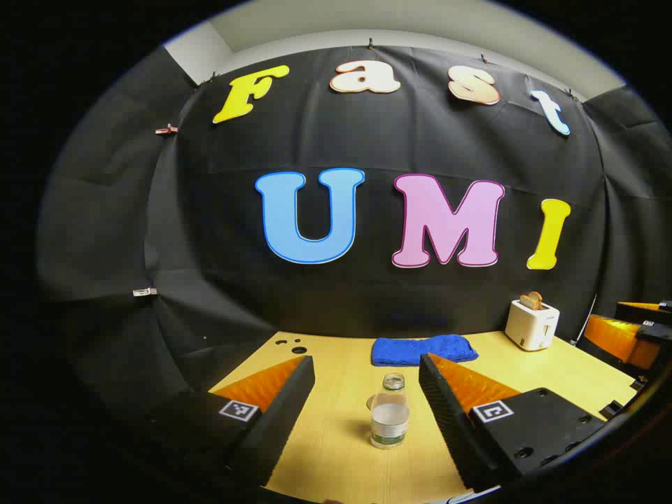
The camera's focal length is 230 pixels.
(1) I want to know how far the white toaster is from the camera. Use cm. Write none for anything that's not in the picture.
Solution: Close to 44.7 cm.
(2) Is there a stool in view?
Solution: no
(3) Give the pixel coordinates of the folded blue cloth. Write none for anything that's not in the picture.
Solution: column 421, row 348
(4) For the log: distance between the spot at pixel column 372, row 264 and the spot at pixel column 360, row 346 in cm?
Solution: Close to 30.4 cm.
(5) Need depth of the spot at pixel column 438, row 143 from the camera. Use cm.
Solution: I'd say 53.4 cm.
